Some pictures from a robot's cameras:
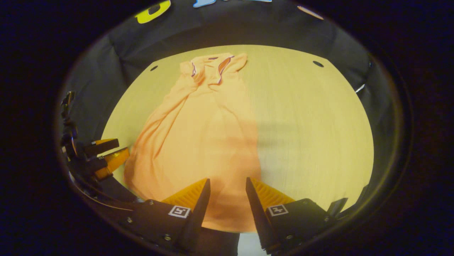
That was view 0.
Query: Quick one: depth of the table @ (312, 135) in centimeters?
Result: 18.7 cm
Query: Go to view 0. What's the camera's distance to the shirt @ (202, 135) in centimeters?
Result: 22.1 cm
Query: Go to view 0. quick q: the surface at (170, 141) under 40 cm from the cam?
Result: Yes
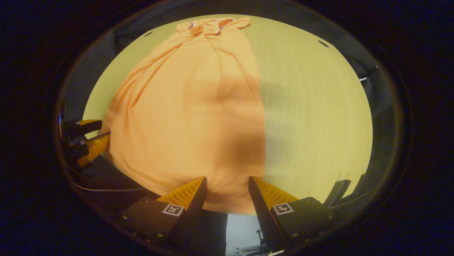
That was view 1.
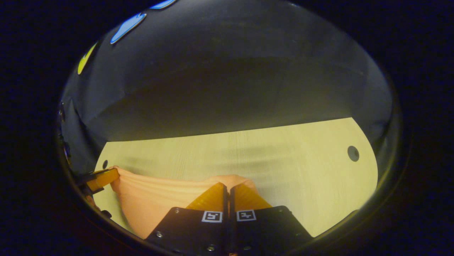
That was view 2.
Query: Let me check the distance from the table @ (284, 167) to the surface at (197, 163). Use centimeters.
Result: 20.3 cm
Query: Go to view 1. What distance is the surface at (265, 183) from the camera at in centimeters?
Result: 11.5 cm
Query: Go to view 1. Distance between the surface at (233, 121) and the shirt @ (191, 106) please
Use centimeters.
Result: 6.2 cm
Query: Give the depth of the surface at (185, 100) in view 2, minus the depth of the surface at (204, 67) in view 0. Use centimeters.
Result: -11.3 cm
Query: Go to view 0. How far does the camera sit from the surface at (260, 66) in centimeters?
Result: 31.6 cm
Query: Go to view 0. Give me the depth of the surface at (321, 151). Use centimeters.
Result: 16.8 cm
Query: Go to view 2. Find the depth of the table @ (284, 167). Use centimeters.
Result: 21.9 cm
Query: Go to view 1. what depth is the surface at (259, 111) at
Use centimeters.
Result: 14.6 cm
